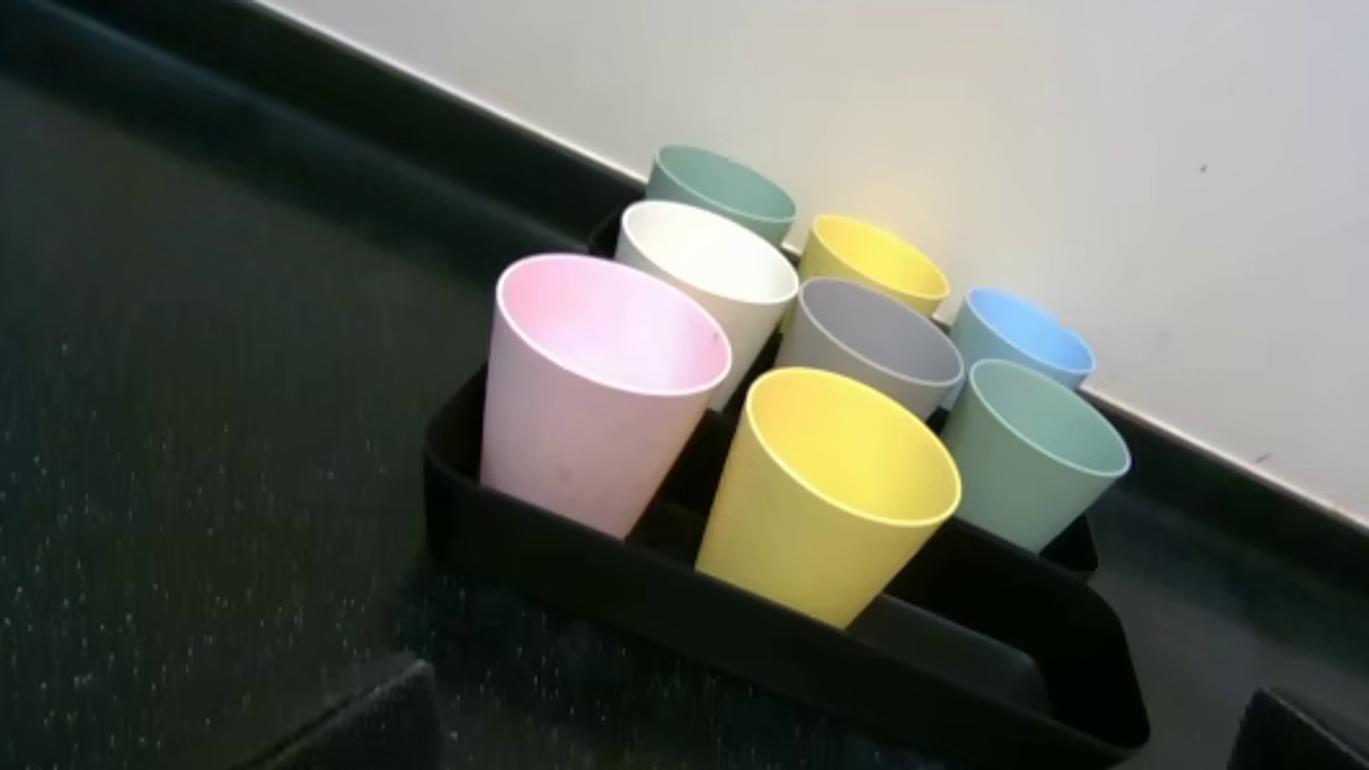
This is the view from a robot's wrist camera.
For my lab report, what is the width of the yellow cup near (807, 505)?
~6.9 cm
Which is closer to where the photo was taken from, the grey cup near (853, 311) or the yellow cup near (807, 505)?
the yellow cup
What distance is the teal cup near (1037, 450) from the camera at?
~35.7 cm
